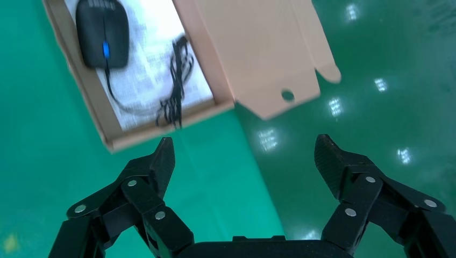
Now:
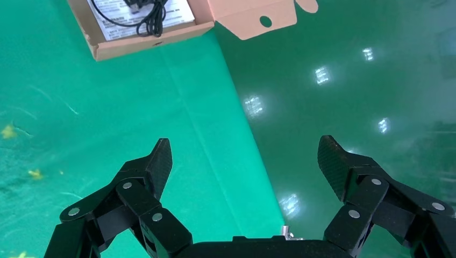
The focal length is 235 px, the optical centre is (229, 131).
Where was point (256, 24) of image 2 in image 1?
[278, 100]
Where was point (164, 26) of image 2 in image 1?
[183, 107]
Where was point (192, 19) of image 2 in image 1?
[212, 97]
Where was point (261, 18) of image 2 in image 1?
[283, 92]
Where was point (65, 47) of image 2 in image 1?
[80, 142]
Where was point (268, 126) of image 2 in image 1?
[294, 201]
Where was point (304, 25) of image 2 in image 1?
[325, 87]
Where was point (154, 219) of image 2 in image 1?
on the gripper
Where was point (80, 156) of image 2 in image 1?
out of view
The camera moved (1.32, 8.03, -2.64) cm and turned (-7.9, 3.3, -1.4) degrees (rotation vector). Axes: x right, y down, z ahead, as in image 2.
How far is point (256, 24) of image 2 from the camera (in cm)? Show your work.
In image 1: (278, 100)
Lens distortion: small
Without the rotation = (278, 100) rotated by (7.9, -3.3, 1.4) degrees = (266, 68)
Parallax in y = 68 − 24 = 44 px
Pixels from centre = 68 − 131 = -63 px
Depth = (focal length × move down − pixels from centre × move ahead) / parallax = (235 × 8.03 − (-63) × (-2.64)) / 44 = (1887.05 − 166.32) / 44 = 1720.73 / 44 = 39.1 cm
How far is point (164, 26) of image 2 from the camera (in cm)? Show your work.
In image 1: (183, 107)
Lens distortion: small
Without the rotation = (183, 107) rotated by (7.9, -3.3, 1.4) degrees = (168, 72)
Parallax in y = 72 − 26 = 46 px
Pixels from centre = 72 − 131 = -59 px
Depth = (focal length × move down − pixels from centre × move ahead) / parallax = (235 × 8.03 − (-59) × (-2.64)) / 46 = (1887.05 − 155.76) / 46 = 1731.29 / 46 = 37.6 cm
